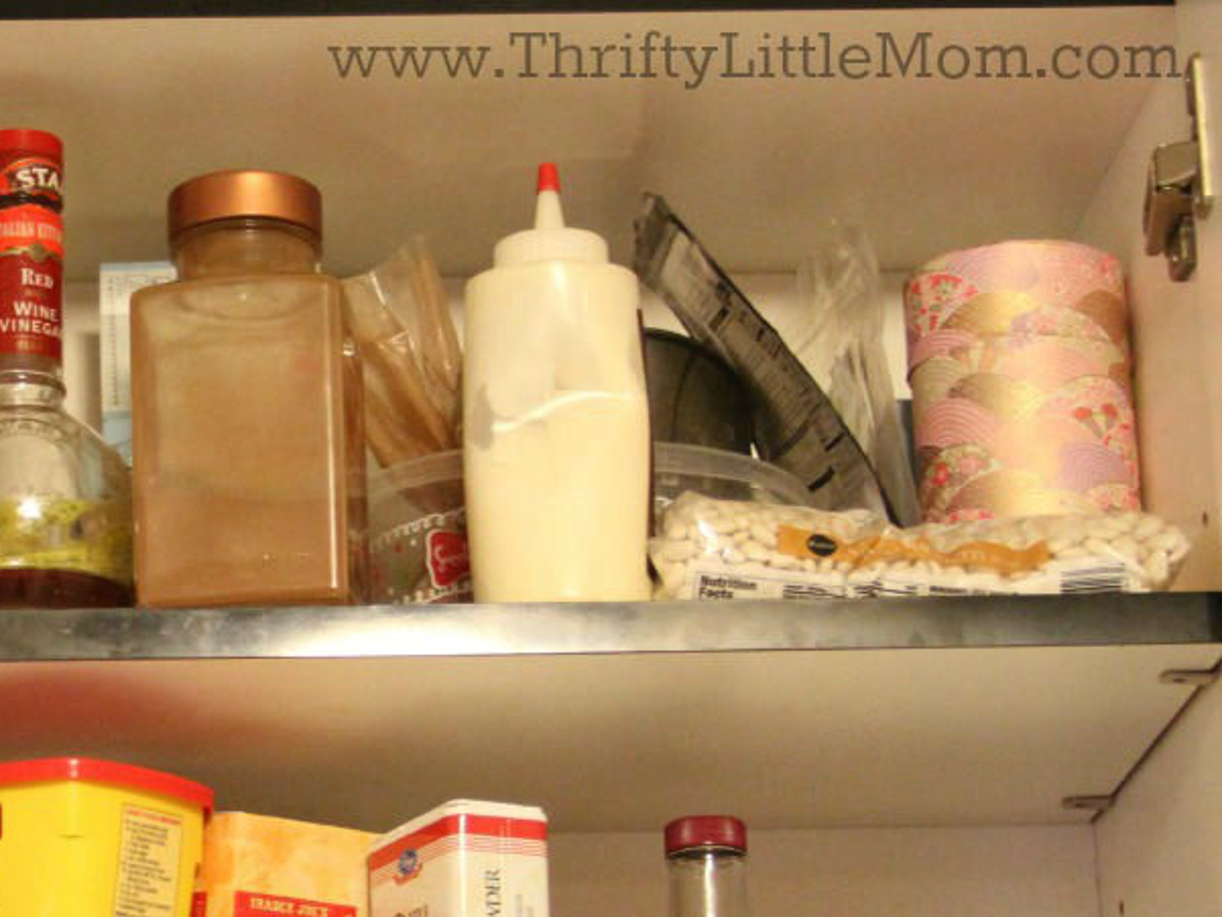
open gripper how much for the white squeeze bottle at 556,421?
a. 0.07m b. 0.04m
a.
What is the distance between the camera and the white squeeze bottle at 556,421?
a. 1.46m b. 0.74m c. 1.04m
a.
The white squeeze bottle at 556,421 length?
a. 0.28m b. 0.16m
b.
Can you estimate how far the white squeeze bottle at 556,421 is from the red plastic lid at 41,773?
a. 1.01m b. 0.23m c. 2.10m d. 0.48m
b.
